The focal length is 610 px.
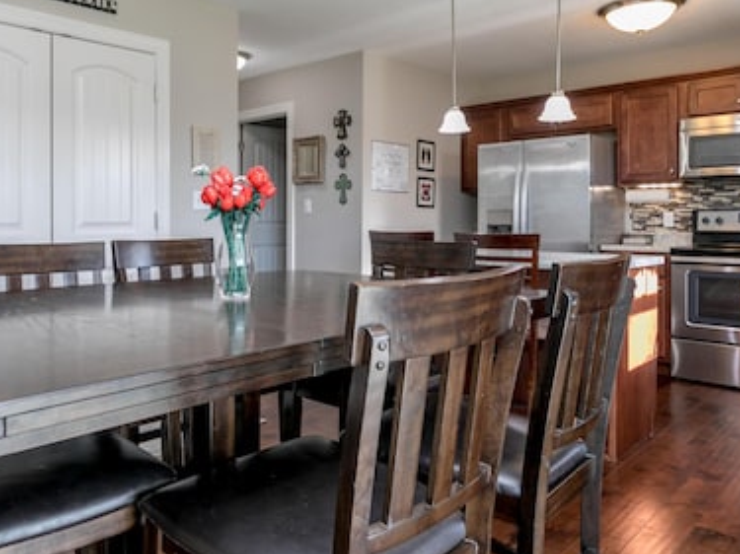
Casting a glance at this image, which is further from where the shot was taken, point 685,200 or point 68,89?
point 685,200

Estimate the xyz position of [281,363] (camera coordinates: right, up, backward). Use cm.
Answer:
(-17, -16, -112)

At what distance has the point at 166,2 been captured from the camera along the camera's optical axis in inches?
131

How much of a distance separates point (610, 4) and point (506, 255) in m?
1.74

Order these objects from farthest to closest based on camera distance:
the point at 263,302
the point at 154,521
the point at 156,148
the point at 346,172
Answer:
the point at 346,172
the point at 156,148
the point at 263,302
the point at 154,521

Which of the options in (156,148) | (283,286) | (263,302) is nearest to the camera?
(263,302)

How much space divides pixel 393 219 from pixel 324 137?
34.7 inches

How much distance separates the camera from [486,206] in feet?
17.0

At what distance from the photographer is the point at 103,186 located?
3146 millimetres

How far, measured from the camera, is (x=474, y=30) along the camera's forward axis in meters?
4.25

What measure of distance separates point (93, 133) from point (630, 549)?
299cm

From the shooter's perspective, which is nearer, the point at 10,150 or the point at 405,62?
the point at 10,150

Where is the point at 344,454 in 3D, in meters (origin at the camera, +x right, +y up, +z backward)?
(-0.04, -0.24, -0.84)

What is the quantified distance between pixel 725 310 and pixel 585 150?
1392 millimetres

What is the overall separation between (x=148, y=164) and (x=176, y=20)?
0.89 m

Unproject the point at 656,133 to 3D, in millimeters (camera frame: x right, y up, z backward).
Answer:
(2066, 1073, -4694)

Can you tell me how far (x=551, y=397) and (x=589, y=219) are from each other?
3.68 m

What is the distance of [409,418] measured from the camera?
0.89 metres

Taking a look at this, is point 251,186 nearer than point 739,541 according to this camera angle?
Yes

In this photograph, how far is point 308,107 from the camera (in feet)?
16.4

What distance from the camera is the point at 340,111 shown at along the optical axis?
477cm

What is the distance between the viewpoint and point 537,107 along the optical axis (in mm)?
5146

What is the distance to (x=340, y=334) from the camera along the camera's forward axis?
49.3 inches
